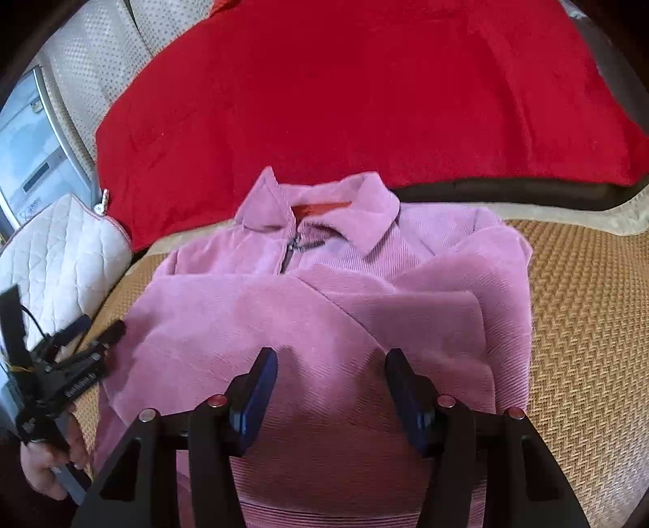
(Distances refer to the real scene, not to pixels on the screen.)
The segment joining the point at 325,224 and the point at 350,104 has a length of 197 mm.
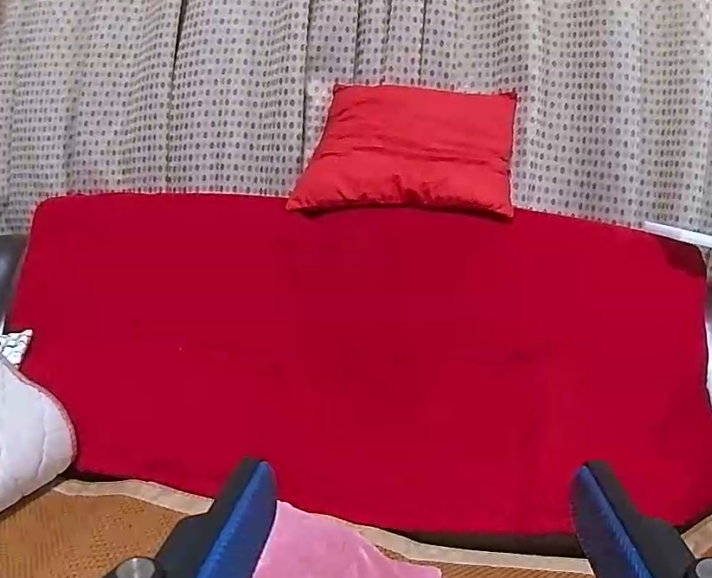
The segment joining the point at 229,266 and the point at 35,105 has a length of 866 mm.
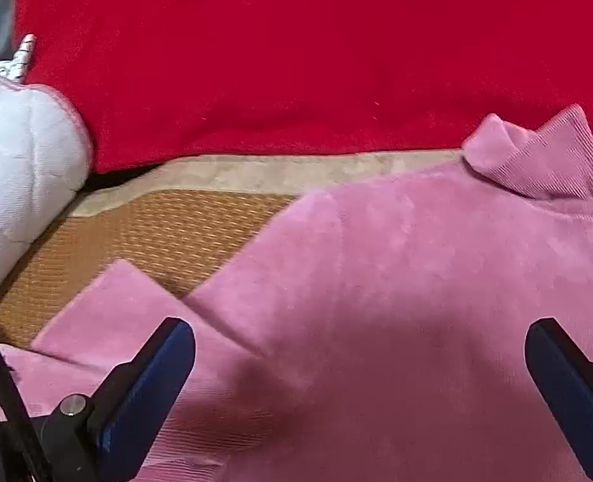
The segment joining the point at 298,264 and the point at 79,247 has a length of 252 mm.
